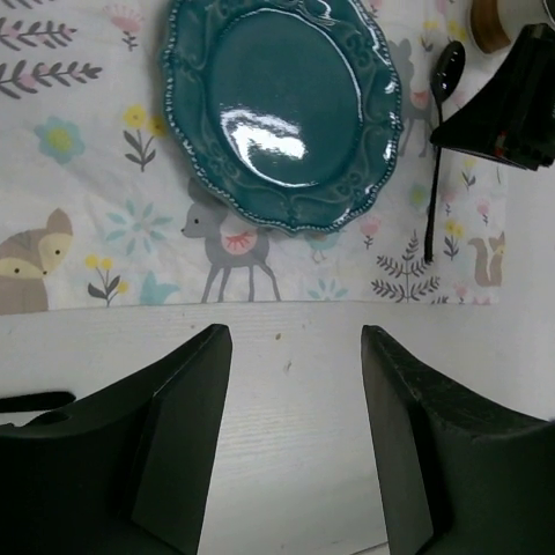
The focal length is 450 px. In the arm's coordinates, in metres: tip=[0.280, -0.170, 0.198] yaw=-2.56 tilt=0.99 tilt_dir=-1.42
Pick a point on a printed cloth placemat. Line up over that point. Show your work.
Printed cloth placemat: pixel (69, 197)
Where the gripper would land: (156, 302)
Error right in the image ≈ -0.052 m
Error up in the image ≈ 0.068 m
Image right, in the arm's axes = (cos(yaw), sin(yaw)) = (cos(-2.56), sin(-2.56)) = (-0.836, -0.549)
Image up, in the arm's axes = (-sin(yaw), cos(yaw)) = (0.549, -0.836)
Move = error right · image right + error up · image up = -0.052 · (-0.836, -0.549) + 0.068 · (0.549, -0.836) = (0.081, -0.028) m
New position = tip + move = (0.280, -0.170) + (0.081, -0.028) = (0.361, -0.198) m
Distance to move = √(0.081² + (-0.028)²) = 0.086 m
Lined up already (within 0.02 m)? 0.086 ≥ 0.02, so no
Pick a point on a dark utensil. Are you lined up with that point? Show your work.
Dark utensil: pixel (450, 64)
Where the gripper would land: (156, 302)
Error right in the image ≈ 0.268 m
Error up in the image ≈ 0.217 m
Image right, in the arm's axes = (cos(yaw), sin(yaw)) = (cos(-2.56), sin(-2.56)) = (-0.836, -0.549)
Image up, in the arm's axes = (-sin(yaw), cos(yaw)) = (0.549, -0.836)
Move = error right · image right + error up · image up = 0.268 · (-0.836, -0.549) + 0.217 · (0.549, -0.836) = (-0.105, -0.329) m
New position = tip + move = (0.280, -0.170) + (-0.105, -0.329) = (0.175, -0.499) m
Distance to move = √((-0.105)² + (-0.329)²) = 0.345 m
Lined up (within 0.02 m)? 0.345 ≥ 0.02, so no
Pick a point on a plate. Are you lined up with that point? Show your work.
Plate: pixel (282, 97)
Where the gripper would land: (156, 302)
Error right in the image ≈ 0.092 m
Error up in the image ≈ 0.153 m
Image right, in the arm's axes = (cos(yaw), sin(yaw)) = (cos(-2.56), sin(-2.56)) = (-0.836, -0.549)
Image up, in the arm's axes = (-sin(yaw), cos(yaw)) = (0.549, -0.836)
Move = error right · image right + error up · image up = 0.092 · (-0.836, -0.549) + 0.153 · (0.549, -0.836) = (0.007, -0.178) m
New position = tip + move = (0.280, -0.170) + (0.007, -0.178) = (0.287, -0.348) m
Distance to move = √(0.007² + (-0.178)²) = 0.178 m
Lined up (within 0.02 m)? 0.178 ≥ 0.02, so no
